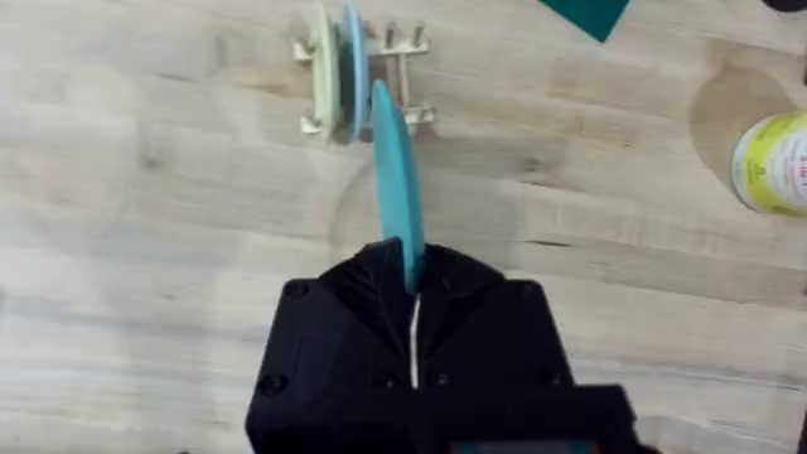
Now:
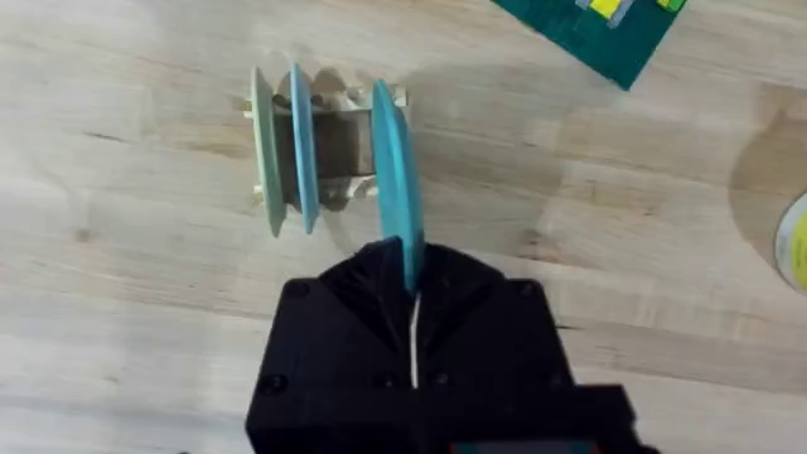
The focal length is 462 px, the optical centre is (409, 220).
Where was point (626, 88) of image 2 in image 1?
[602, 41]
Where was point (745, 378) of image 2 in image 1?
[717, 290]
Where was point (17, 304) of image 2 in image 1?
[87, 226]
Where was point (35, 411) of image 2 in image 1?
[97, 327]
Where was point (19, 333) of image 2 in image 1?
[87, 253]
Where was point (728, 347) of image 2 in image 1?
[700, 262]
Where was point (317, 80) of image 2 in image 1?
hidden
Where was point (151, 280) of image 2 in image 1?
[208, 204]
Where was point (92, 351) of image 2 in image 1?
[152, 269]
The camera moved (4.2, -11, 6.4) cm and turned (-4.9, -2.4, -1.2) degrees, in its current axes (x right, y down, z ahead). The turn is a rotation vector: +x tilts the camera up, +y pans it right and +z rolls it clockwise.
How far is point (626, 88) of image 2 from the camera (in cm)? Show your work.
Same point in image 1: (602, 41)
Lens distortion: small
Corrected for the turn = (602, 41) rotated by (4.9, 2.4, 1.2) degrees = (637, -6)
Disparity in y = -6 - 88 = -94 px
Pixels from centre = -6 - 220 = -226 px
Depth = (focal length * move down - pixels from centre * move ahead) / disparity = (462 * (-11) - (-226) * 6.4) / (-94) = (-5082 - (-1446.4)) / (-94) = -3635.6 / (-94) = 38.7 cm
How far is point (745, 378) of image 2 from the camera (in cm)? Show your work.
Same point in image 1: (717, 290)
Lens distortion: small
Corrected for the turn = (717, 290) rotated by (4.9, 2.4, 1.2) degrees = (741, 258)
Disparity in y = 258 - 378 = -120 px
Pixels from centre = 258 - 220 = 38 px
Depth = (focal length * move down - pixels from centre * move ahead) / disparity = (462 * (-11) - 38 * 6.4) / (-120) = (-5082 - 243.2) / (-120) = -5325.2 / (-120) = 44.4 cm
